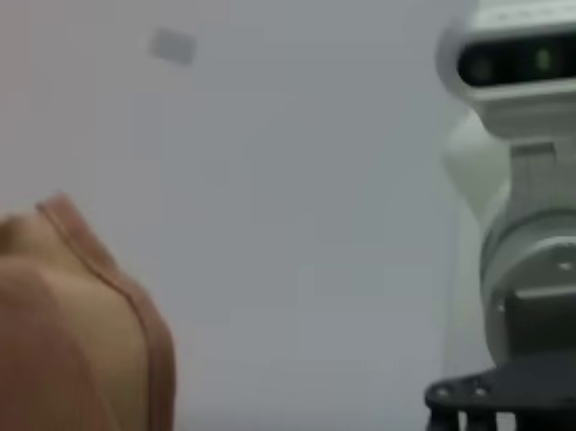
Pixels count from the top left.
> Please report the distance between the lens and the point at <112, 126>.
The camera is 89 centimetres from the point at <112, 126>.
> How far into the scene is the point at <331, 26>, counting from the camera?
About 86 centimetres from the camera.
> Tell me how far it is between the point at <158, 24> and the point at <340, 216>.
~18 centimetres
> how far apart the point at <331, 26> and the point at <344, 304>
About 19 centimetres apart.
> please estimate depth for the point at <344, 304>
The point at <344, 304> sits about 88 centimetres away.
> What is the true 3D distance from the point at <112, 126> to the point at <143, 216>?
approx 7 centimetres
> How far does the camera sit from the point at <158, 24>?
Maybe 88 centimetres.
